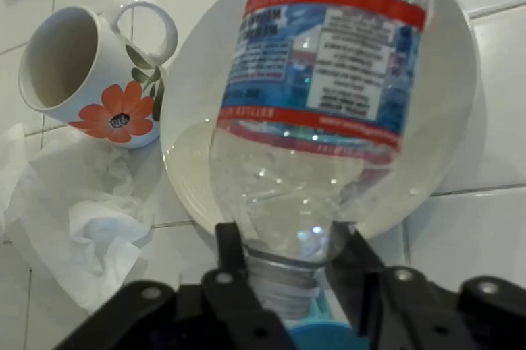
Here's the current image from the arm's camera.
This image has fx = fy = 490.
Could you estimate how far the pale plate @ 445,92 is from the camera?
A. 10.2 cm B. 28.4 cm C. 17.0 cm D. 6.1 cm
B
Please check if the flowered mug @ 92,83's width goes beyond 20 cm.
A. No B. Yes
A
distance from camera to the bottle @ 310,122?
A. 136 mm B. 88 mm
A
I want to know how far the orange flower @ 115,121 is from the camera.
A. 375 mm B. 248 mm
A
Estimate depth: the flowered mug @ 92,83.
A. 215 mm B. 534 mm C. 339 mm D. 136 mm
C
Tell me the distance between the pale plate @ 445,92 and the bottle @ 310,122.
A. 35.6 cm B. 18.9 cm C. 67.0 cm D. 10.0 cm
B
